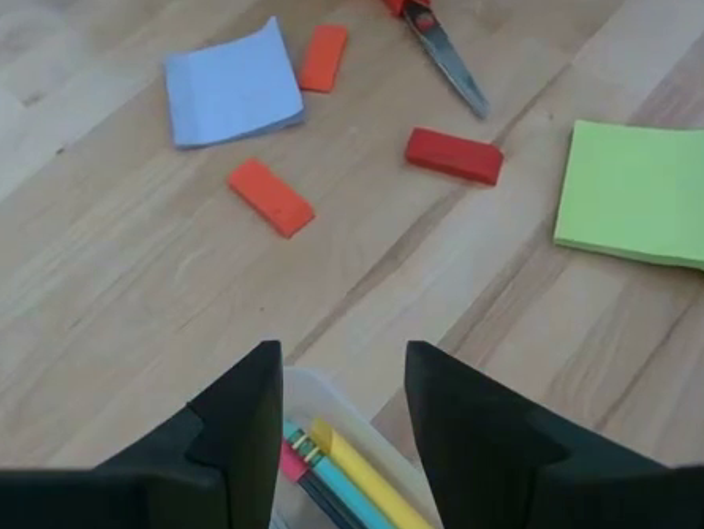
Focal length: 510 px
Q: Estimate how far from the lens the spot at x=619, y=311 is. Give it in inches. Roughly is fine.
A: Approximately 10 in.
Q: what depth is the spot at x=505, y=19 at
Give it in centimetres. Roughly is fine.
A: It's 33 cm away.
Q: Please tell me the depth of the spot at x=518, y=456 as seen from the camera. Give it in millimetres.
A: I'd say 64 mm.
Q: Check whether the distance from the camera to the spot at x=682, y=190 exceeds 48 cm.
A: No.
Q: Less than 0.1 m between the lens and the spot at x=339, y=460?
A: No.
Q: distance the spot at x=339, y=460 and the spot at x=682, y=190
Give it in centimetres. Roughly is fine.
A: Somewhere around 20 cm.
